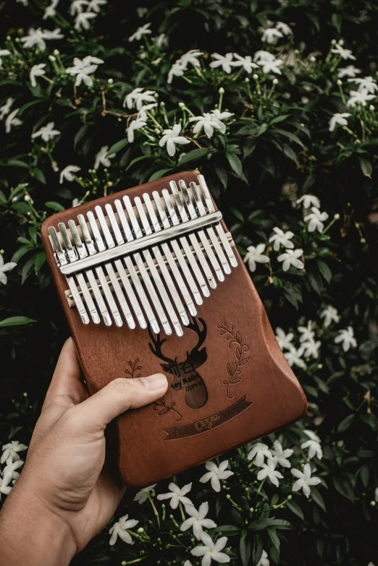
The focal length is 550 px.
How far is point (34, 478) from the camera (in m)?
0.361
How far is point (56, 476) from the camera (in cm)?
35.8
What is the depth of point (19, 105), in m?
0.526
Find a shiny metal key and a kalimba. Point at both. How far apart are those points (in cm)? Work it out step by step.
Shiny metal key: at (143, 269), depth ≈ 37.1 cm
Kalimba: at (170, 324), depth ≈ 37.9 cm
Offset across the image ≈ 4.1 cm
Depth offset = 37.9 − 37.1 = 0.8 cm
Straight-line distance = √(offset across the image² + depth offset²) = √(4.1² + 0.8²) = 4.2 cm
